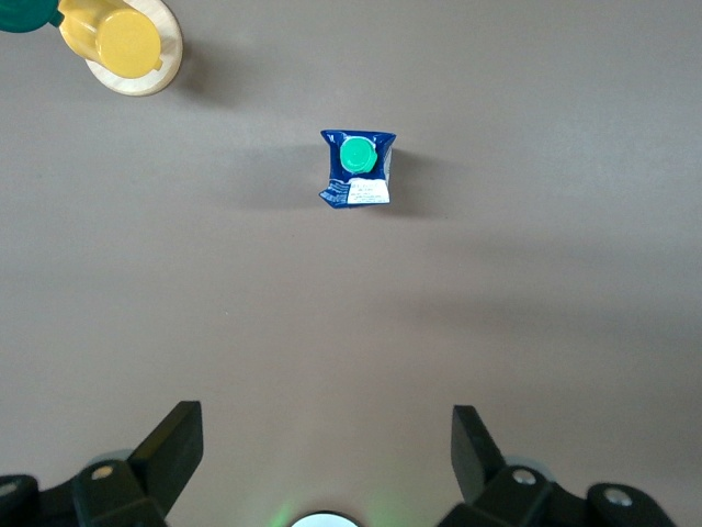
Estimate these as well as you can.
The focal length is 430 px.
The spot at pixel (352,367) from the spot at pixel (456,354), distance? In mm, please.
approx 156 millimeters

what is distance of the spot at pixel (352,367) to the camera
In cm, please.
About 63.7 centimeters.

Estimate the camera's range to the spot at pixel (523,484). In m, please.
0.101 meters.

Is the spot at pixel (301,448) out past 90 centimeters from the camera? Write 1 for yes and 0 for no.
0

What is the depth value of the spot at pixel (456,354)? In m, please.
The camera is 0.627 meters from the spot at pixel (456,354).

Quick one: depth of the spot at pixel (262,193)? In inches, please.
The camera is 23.2 inches from the spot at pixel (262,193).

